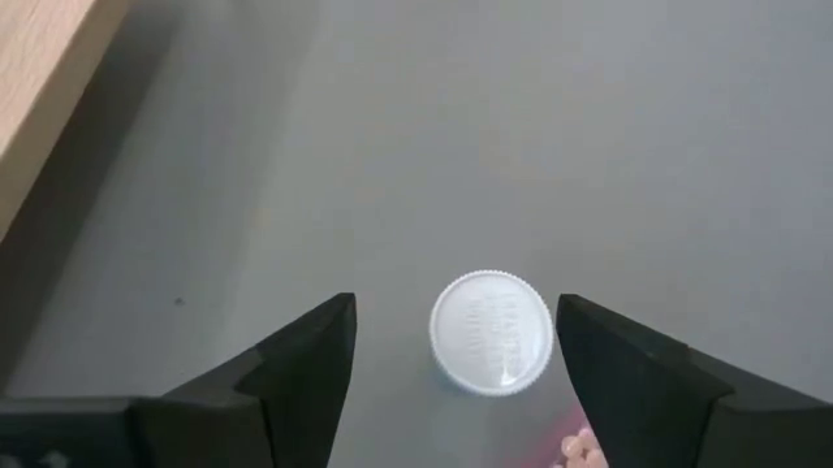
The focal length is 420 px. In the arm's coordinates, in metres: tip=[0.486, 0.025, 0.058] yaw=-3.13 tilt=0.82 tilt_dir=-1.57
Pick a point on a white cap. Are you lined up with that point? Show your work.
White cap: at (490, 329)
Going straight down, the gripper lands at: (459, 311)
Gap right in the picture ≈ 0.005 m
Gap up in the picture ≈ -0.009 m
Picture right, in the arm's axes = (cos(yaw), sin(yaw)) = (cos(-3.13), sin(-3.13)) = (-1.000, -0.012)
Picture up, in the arm's axes = (-sin(yaw), cos(yaw)) = (0.012, -1.000)
Move = gap right · picture right + gap up · picture up = 0.005 · (-1.000, -0.012) + (-0.009) · (0.012, -1.000) = (-0.005, 0.009) m
New position = tip + move = (0.486, 0.025) + (-0.005, 0.009) = (0.481, 0.034) m
Distance to move = √((-0.005)² + 0.009²) = 0.010 m
Lined up (within 0.02 m)? 0.010 < 0.02, so yes
